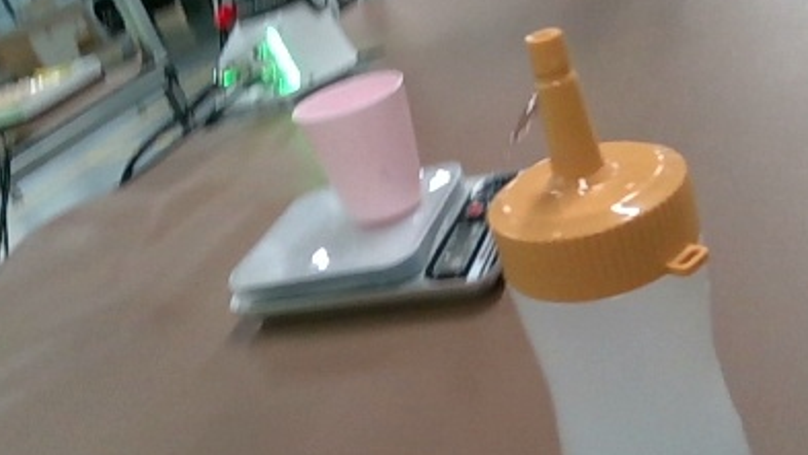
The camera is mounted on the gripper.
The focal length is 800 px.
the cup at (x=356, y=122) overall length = 104 mm
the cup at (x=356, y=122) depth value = 495 mm
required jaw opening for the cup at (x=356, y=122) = 64 mm
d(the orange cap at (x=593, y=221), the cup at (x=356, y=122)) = 331 mm
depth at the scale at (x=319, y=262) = 525 mm
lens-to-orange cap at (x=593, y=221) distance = 187 mm
